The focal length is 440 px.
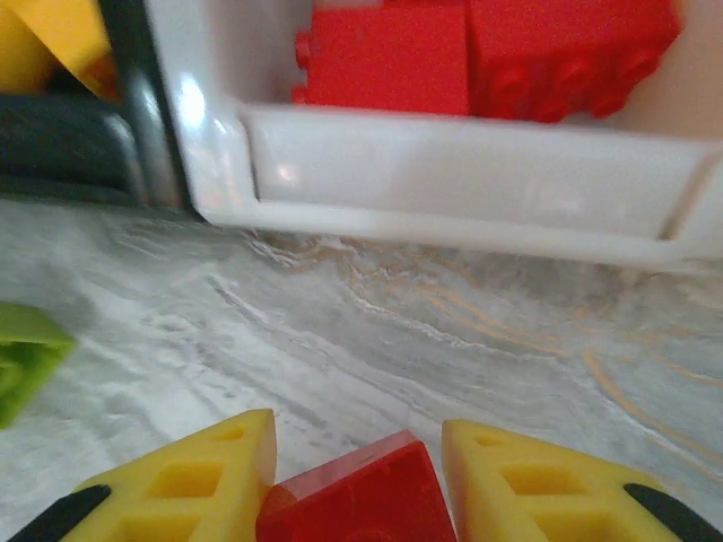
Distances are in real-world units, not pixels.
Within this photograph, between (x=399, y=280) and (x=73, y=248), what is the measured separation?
10.3 centimetres

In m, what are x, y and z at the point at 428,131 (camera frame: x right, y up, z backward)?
(0.013, 0.028, -0.089)

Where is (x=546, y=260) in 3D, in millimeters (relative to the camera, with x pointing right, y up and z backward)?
(53, 3, -127)

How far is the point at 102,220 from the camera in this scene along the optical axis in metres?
0.140

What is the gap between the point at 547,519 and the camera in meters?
0.057

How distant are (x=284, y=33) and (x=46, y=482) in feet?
0.464

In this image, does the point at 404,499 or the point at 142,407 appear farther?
the point at 142,407

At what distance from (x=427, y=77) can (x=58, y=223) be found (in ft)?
0.405

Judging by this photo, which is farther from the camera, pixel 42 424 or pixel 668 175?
pixel 42 424

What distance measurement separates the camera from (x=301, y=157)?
94mm

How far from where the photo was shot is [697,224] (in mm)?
88

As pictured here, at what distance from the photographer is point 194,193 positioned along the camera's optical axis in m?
0.100

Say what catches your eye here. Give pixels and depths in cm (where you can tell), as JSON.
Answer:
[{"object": "red brick", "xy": [364, 506]}, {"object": "white bin", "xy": [452, 169], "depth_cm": 9.2}, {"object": "table", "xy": [452, 328], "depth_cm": 12.5}]

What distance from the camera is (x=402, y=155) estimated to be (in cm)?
9.2

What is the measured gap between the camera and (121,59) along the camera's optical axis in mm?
84

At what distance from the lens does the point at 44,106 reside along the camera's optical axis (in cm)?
9.9
